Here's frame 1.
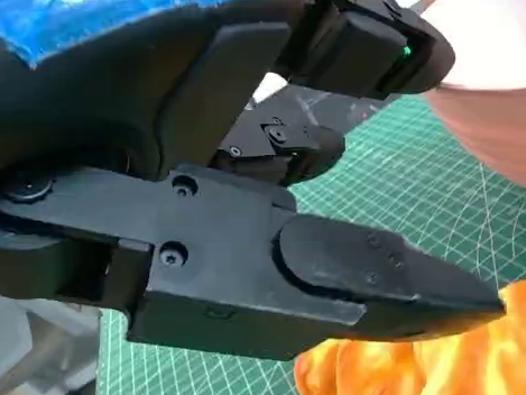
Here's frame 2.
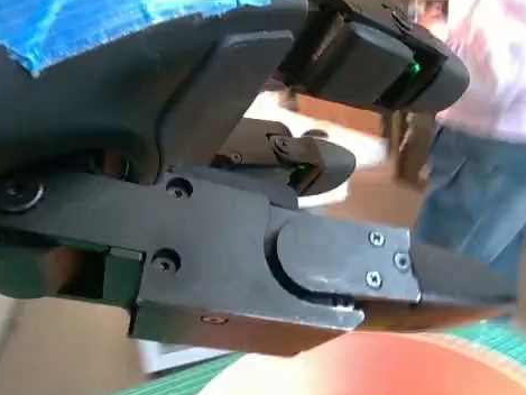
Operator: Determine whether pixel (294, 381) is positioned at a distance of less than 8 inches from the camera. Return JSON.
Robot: {"value": false}
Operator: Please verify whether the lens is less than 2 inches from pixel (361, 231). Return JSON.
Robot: {"value": false}
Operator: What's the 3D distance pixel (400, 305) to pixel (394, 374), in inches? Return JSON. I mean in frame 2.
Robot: {"value_in": 8.5}
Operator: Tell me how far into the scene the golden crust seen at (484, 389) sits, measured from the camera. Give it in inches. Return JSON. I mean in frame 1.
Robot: {"value_in": 4.5}
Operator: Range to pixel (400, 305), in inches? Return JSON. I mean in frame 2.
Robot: {"value_in": 3.5}
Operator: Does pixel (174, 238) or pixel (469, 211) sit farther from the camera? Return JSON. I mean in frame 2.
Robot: {"value": "pixel (469, 211)"}
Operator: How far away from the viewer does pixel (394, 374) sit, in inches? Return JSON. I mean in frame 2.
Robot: {"value_in": 10.8}
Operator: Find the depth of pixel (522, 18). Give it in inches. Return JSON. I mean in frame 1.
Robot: {"value_in": 9.9}
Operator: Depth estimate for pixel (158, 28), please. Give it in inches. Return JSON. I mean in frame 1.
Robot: {"value_in": 2.3}
